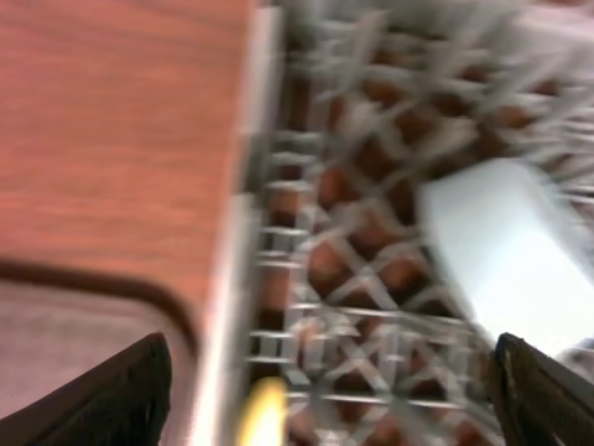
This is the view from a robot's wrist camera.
Could you tell me how far apart pixel (324,227) and pixel (292,366) really are?
A) 3.6 inches
B) 5.5 inches
Answer: A)
Tell me if pixel (577,274) is farther away than pixel (381,366).
A) No
B) Yes
Answer: A)
depth from camera for pixel (177,301)
A) 15.7 inches
B) 10.7 inches
Answer: B)
What's the depth of pixel (449,172) in this frame?
A) 2.5 inches
B) 5.3 inches
C) 11.2 inches
Answer: C)
I'm checking: pixel (292,366) further than 6 inches from the camera?
A) Yes
B) No
Answer: A)
Work out how far pixel (248,328) is from the camera's viewpoint.
A) 16.9 inches
B) 5.7 inches
C) 9.8 inches
Answer: C)
What is the distance between the camera and pixel (324,227)?
A) 7.0 inches
B) 10.9 inches
Answer: B)
Tell me the distance between pixel (177,301) and pixel (449,172).
A) 8.3 inches
B) 15.1 inches
Answer: A)
